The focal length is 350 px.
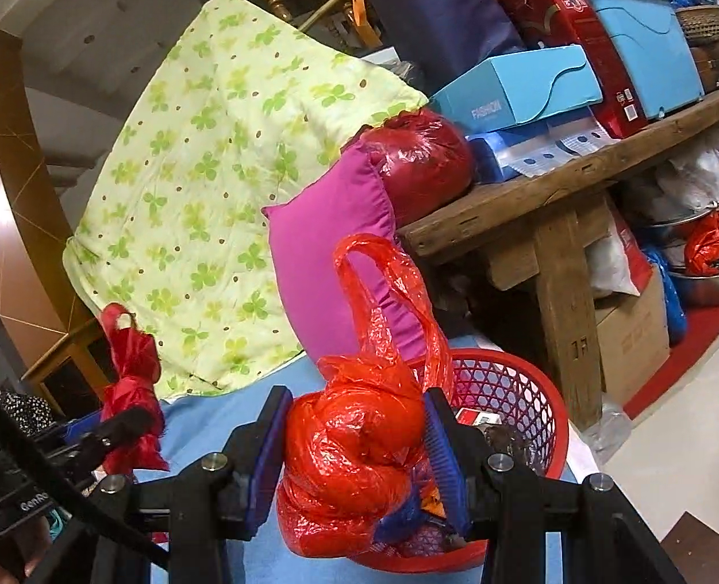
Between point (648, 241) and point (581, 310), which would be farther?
point (648, 241)

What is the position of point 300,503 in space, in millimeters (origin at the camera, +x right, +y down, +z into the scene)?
(-19, 67, 97)

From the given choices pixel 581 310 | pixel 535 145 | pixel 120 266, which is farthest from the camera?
pixel 120 266

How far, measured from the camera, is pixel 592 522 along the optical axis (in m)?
0.05

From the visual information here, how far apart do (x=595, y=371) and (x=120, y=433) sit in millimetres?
743

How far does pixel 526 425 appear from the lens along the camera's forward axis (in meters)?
0.31

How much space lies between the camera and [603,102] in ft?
1.48

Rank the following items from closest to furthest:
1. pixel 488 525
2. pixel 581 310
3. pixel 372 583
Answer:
pixel 488 525 → pixel 372 583 → pixel 581 310

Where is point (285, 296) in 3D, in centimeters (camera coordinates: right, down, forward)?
(-13.0, 0.7, 61.4)

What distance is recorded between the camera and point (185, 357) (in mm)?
1068

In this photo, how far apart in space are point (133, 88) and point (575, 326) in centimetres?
401.5

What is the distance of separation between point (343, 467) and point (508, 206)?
1.434 ft

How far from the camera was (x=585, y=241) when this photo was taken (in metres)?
0.51

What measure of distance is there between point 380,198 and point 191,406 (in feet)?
2.77

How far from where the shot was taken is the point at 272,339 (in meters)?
1.08

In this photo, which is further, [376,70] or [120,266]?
[120,266]

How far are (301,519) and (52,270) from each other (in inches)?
60.76

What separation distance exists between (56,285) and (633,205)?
2.06m

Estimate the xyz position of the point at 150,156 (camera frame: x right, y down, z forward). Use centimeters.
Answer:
(-78.9, -52.0, 110.0)

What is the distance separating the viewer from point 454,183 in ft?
1.61

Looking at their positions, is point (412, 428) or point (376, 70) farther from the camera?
point (376, 70)

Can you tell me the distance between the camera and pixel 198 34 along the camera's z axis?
1009 mm

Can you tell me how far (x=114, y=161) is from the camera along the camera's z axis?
109.5cm
